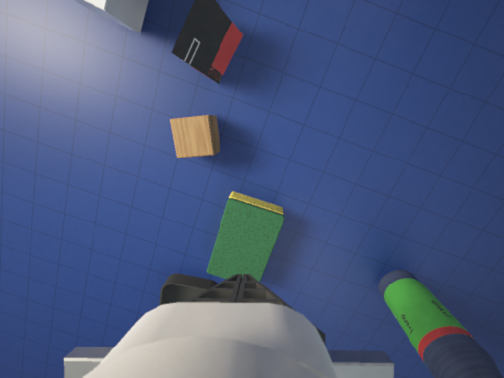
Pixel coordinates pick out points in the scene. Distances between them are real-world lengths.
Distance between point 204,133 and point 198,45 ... 6.7 cm
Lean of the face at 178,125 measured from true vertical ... 90 degrees
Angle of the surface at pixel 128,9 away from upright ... 0 degrees
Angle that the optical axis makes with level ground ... 73 degrees
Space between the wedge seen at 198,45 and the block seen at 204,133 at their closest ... 2.9 cm
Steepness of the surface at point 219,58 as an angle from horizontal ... 65 degrees
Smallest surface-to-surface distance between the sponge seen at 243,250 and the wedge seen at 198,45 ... 10.8 cm
